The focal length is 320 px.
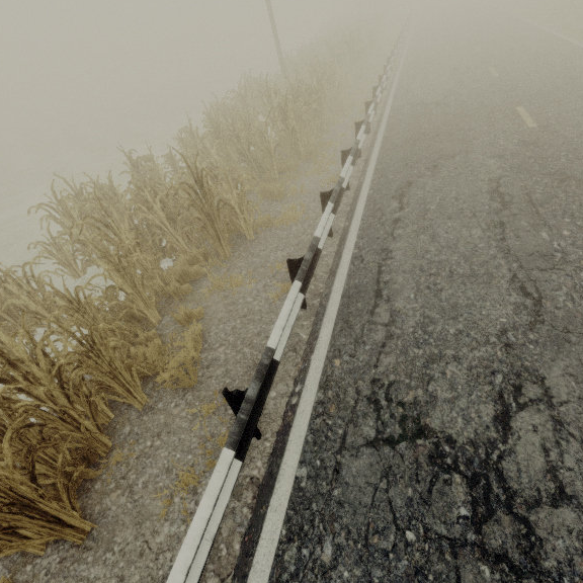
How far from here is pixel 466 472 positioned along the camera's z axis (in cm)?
268

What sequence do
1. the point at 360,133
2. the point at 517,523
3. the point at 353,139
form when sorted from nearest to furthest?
1. the point at 517,523
2. the point at 360,133
3. the point at 353,139

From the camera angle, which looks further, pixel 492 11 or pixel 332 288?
pixel 492 11

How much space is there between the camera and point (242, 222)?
6597 millimetres

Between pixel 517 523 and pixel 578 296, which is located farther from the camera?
pixel 578 296

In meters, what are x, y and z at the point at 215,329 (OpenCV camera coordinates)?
(-1.17, 0.59, 4.96)

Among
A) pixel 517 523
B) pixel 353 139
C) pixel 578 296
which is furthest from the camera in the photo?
pixel 353 139

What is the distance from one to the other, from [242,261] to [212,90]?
27860mm

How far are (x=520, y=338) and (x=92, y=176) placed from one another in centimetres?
1741

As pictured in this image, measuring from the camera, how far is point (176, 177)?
312 inches

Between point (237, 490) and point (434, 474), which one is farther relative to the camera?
point (237, 490)

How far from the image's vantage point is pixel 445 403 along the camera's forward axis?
10.4 feet

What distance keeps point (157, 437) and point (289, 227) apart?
184 inches

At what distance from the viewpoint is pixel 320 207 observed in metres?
7.33

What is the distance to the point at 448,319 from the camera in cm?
395

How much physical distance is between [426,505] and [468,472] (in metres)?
0.46

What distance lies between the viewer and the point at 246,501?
3.02m

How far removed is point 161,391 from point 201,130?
56.1 feet

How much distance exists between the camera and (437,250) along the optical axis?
5010 millimetres

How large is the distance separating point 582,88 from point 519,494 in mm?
11922

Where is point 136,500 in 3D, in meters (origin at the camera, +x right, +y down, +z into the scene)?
(-1.58, 2.13, 3.25)
